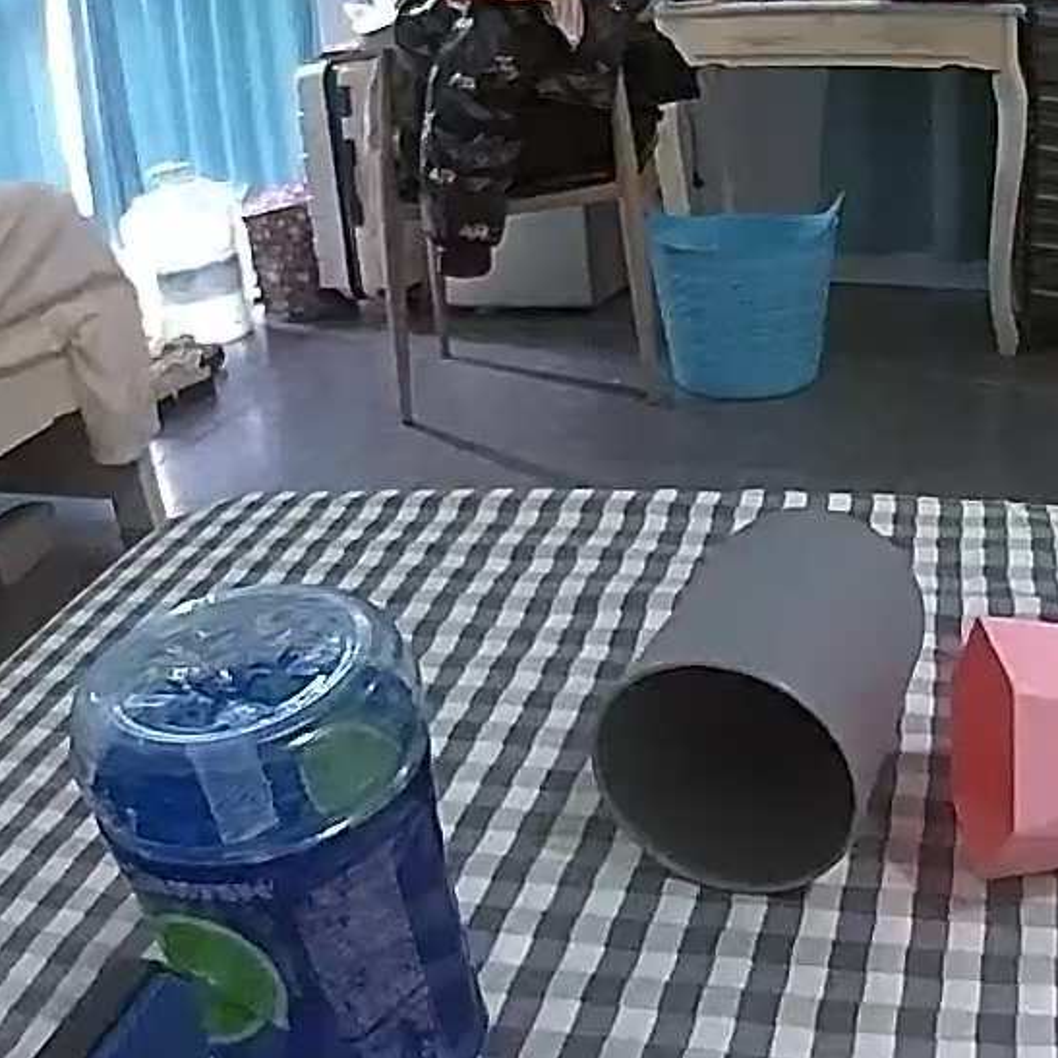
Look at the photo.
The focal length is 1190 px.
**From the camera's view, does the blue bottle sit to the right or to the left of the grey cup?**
left

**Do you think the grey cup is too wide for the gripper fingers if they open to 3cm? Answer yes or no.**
yes

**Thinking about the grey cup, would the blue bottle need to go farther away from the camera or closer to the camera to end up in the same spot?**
farther

